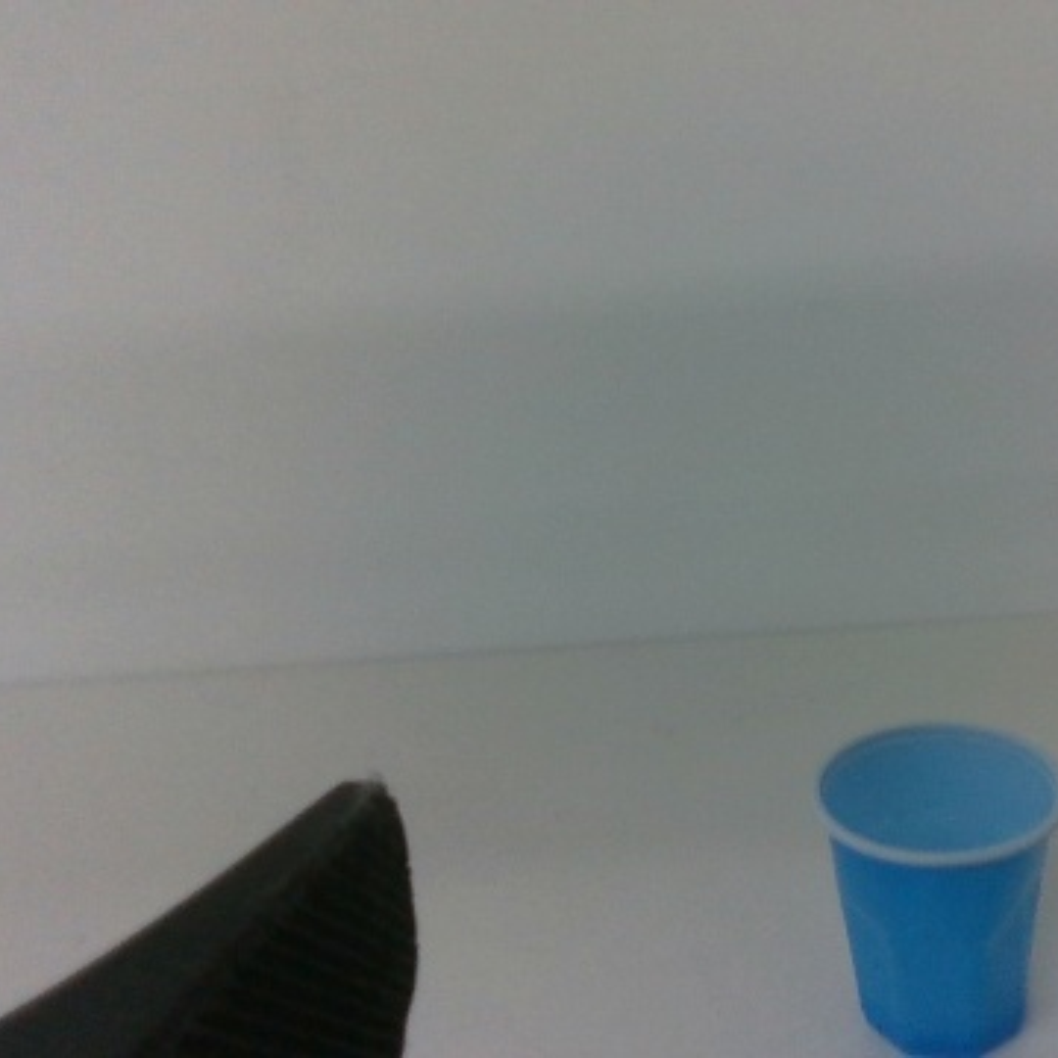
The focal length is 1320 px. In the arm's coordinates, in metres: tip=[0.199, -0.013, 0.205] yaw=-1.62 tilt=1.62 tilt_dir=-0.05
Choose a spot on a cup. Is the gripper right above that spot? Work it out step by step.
Cup: pixel (941, 886)
Spot straight below the gripper: below the picture
Offset right in the picture ≈ 0.035 m
Offset up in the picture ≈ 0.201 m
Picture right, in the arm's axes = (cos(yaw), sin(yaw)) = (cos(-1.62), sin(-1.62)) = (-0.049, -0.999)
Picture up, in the arm's axes = (-sin(yaw), cos(yaw)) = (0.999, -0.049)
Move = offset right × picture right + offset up × picture up = 0.035 × (-0.049, -0.999) + 0.201 × (0.999, -0.049) = (0.199, -0.045) m
New position = tip + move = (0.199, -0.013) + (0.199, -0.045) = (0.398, -0.058) m
Length of the move = √(0.199² + (-0.045)²) = 0.204 m
Lined up (within 0.02 m)? 0.204 ≥ 0.02, so no
